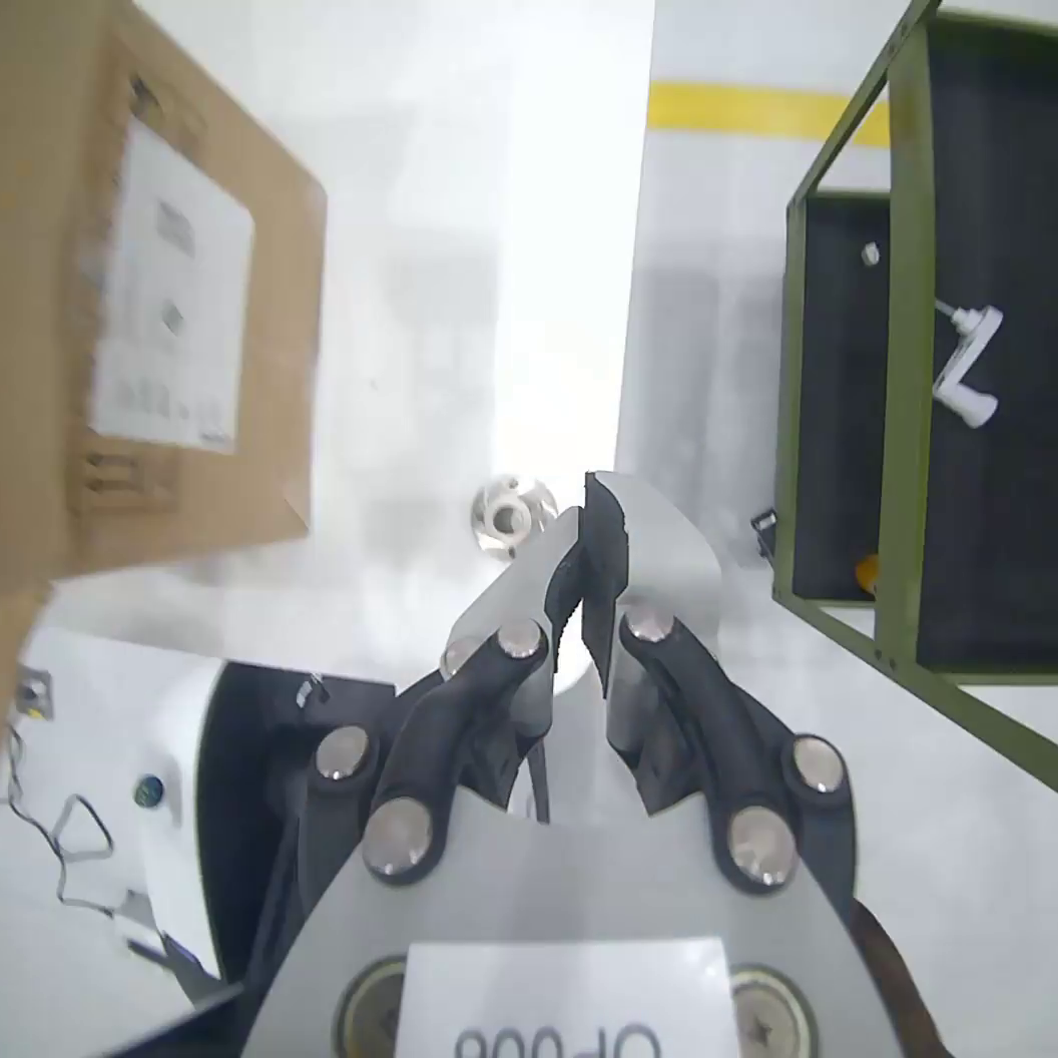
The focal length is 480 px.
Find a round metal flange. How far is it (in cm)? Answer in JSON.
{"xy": [513, 508], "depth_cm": 30.2}
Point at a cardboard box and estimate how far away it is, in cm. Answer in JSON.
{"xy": [148, 240], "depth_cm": 19.4}
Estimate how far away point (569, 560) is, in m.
0.11
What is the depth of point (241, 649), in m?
0.33
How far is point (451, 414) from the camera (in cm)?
31.1
